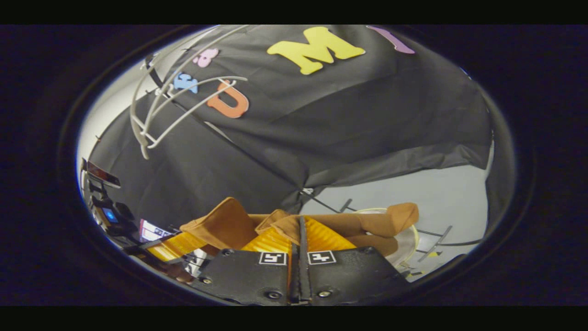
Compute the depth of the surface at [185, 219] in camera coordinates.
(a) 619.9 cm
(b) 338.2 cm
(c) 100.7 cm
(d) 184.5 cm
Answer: c
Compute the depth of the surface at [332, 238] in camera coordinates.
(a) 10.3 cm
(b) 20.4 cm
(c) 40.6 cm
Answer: a
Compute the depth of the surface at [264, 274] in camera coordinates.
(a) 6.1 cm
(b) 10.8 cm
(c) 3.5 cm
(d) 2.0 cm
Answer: a
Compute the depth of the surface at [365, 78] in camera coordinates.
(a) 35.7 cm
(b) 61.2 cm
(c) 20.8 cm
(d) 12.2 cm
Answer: b
